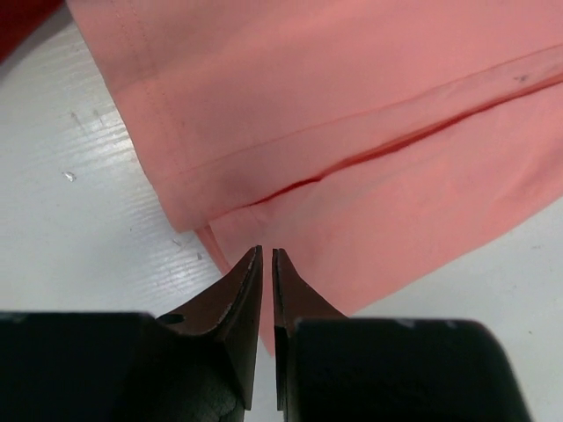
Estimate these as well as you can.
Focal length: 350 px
Please determine how far apart the spot at pixel <38, 181> and the spot at pixel <557, 206> are. Measure in inches. -> 13.5
What's the camera depth reading for the spot at pixel <38, 181>? Measure in inches. -> 7.0
hey which is further back, the spot at pixel <93, 100> or the spot at pixel <557, 206> -> spot at pixel <557, 206>
